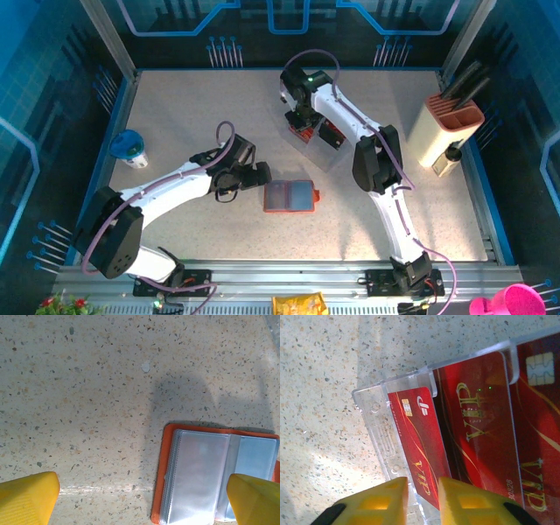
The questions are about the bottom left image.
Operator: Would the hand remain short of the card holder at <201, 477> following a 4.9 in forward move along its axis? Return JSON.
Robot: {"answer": false}
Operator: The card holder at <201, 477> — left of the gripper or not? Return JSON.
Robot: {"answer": false}
